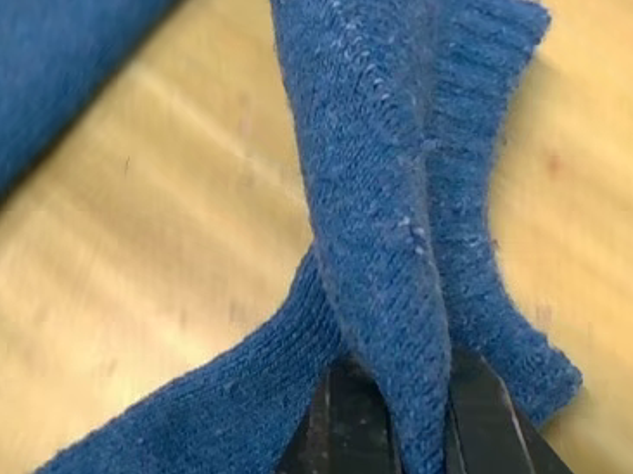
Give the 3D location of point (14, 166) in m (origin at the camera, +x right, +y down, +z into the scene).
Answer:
(-0.063, -0.014, 0.145)

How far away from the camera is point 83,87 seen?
0.152 metres

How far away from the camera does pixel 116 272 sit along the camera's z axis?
14.1cm

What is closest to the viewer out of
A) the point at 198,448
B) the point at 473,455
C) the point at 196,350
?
the point at 473,455

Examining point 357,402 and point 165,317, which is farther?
point 165,317

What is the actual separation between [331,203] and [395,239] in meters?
0.010

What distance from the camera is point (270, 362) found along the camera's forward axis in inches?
3.98

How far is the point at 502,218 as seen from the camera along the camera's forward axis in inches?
5.41

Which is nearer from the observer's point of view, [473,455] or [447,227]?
[473,455]

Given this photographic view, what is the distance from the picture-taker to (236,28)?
0.529 feet

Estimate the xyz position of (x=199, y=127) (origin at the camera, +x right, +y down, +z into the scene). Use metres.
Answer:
(-0.026, -0.024, 0.154)

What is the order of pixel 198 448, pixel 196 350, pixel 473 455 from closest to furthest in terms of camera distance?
pixel 473 455, pixel 198 448, pixel 196 350

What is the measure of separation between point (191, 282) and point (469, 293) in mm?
60

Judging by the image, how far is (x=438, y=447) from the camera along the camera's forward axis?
2.84 inches

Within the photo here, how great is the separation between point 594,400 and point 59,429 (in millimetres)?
100

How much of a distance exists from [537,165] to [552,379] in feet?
0.181

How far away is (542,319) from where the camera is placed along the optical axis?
129mm

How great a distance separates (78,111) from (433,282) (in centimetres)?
10.3

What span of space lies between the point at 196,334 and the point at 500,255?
63 mm

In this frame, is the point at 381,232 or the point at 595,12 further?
the point at 595,12

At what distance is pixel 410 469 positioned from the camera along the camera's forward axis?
0.071 metres

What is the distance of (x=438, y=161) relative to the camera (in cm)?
11.3

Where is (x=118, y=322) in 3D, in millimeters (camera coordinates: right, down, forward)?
(-40, 17, 136)
